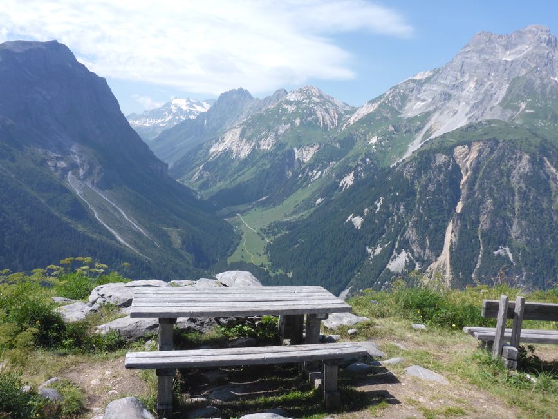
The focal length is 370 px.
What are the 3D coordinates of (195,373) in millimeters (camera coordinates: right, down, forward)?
(-1944, 3806, 8680)

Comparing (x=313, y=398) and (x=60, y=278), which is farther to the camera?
(x=60, y=278)

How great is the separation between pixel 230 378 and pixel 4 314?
253 inches

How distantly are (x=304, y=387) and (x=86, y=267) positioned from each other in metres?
11.2

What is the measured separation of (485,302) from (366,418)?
14.4 feet

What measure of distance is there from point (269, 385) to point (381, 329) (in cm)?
506

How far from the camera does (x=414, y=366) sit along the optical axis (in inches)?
371

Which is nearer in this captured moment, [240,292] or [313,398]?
[313,398]

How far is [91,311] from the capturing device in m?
11.5

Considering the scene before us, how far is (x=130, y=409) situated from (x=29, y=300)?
5524mm

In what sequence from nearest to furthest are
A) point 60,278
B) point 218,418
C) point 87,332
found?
1. point 218,418
2. point 87,332
3. point 60,278

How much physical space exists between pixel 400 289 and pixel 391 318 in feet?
7.52

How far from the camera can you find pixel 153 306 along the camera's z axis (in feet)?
25.7

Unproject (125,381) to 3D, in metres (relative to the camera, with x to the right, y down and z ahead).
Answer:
(-3.37, 3.76, 8.19)

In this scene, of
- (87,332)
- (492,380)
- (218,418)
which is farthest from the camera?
(87,332)

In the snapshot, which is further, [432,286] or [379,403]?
[432,286]

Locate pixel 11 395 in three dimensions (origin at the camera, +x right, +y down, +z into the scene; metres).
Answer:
(-4.16, 2.88, 5.80)

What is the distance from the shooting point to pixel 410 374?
9.02 meters

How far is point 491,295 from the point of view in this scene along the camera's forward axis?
593 inches

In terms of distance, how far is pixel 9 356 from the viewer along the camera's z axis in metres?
7.70

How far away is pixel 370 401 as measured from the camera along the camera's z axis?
7656 millimetres

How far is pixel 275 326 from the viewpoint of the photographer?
11219 mm

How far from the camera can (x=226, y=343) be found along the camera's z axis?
10.1 m
